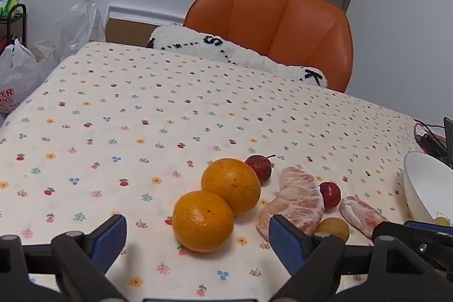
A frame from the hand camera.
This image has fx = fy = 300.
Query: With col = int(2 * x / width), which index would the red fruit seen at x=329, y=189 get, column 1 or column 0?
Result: column 1
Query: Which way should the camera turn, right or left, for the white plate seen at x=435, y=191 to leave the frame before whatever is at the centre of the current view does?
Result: left
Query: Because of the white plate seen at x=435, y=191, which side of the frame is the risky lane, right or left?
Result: right
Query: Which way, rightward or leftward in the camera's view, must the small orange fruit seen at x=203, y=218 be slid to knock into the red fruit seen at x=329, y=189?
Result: rightward
